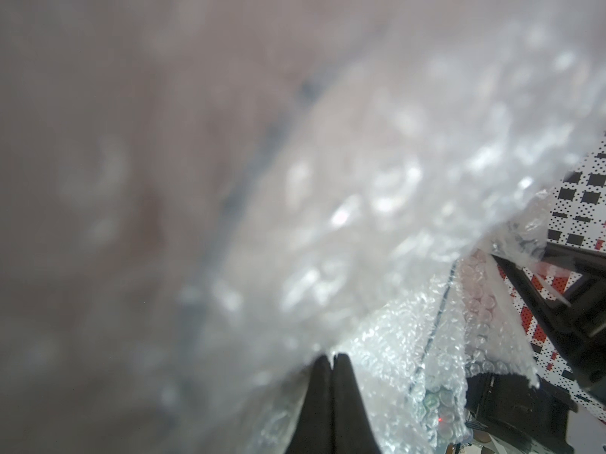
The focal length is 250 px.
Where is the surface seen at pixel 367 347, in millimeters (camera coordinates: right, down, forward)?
(33, 56, 124)

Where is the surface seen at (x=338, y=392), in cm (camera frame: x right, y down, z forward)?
(1.1, 4.5, 7.3)

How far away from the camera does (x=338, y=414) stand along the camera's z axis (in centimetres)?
6.6

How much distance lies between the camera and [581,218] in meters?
0.438

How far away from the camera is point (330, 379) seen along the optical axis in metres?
0.083

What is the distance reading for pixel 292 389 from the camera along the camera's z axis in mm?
97

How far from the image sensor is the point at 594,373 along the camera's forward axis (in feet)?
0.452

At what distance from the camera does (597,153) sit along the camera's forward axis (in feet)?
1.327

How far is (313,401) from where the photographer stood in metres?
0.071

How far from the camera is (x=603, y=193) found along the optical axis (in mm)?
410

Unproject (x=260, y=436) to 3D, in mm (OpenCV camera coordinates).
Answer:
(-15, 70, 94)

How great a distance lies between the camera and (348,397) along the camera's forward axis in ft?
0.234
